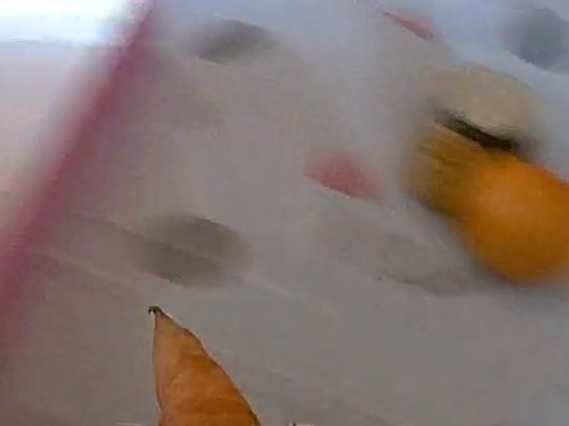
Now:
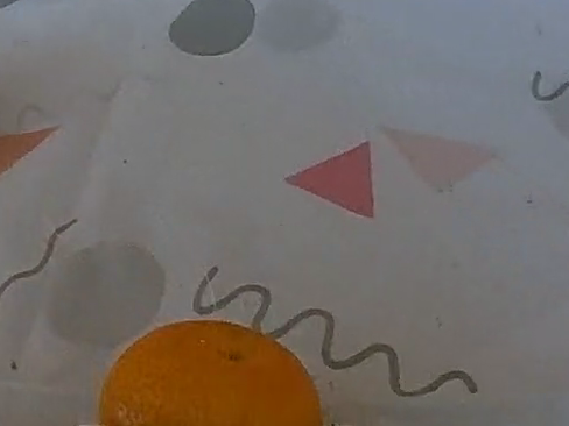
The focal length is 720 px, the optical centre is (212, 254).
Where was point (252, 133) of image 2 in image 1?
out of view
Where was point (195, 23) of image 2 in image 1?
out of view
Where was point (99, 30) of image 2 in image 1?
out of view
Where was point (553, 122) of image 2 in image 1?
out of view
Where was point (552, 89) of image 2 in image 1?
out of view
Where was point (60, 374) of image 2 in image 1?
out of view
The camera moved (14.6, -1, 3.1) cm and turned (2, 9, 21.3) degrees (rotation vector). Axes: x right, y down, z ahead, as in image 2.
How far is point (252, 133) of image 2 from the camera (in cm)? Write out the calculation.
Same point in image 1: out of view, so can't triangulate
Estimated depth ≈ 20.4 cm
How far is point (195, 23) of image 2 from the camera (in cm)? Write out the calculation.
Same point in image 1: out of view, so can't triangulate
Estimated depth ≈ 24.2 cm
